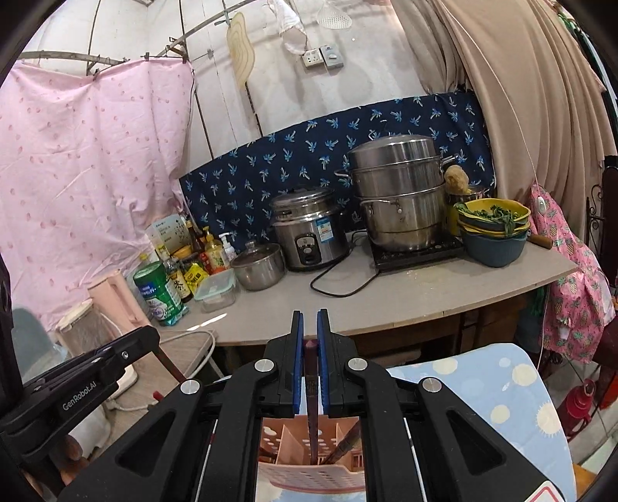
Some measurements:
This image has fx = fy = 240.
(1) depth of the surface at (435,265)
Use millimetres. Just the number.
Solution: 630
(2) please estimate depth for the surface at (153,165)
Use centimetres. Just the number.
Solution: 81.8
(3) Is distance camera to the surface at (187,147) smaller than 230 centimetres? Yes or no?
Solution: Yes
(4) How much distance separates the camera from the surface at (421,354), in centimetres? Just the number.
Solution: 71.0
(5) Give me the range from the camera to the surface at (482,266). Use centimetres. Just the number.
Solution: 54.6
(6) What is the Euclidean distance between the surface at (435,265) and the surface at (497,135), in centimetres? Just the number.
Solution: 62.4
